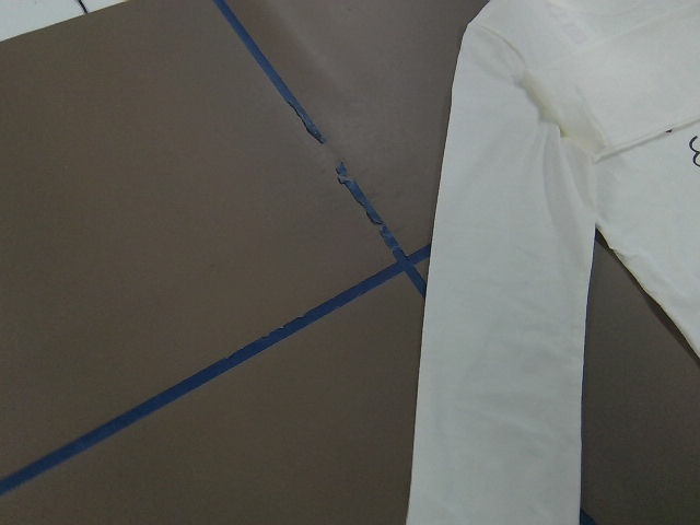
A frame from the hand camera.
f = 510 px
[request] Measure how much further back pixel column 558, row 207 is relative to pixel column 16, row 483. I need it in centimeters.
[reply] 13.2
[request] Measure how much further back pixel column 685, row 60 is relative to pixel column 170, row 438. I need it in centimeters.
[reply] 21.0
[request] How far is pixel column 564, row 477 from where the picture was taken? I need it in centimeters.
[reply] 37.9
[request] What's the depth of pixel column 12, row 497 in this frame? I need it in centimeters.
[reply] 34.2
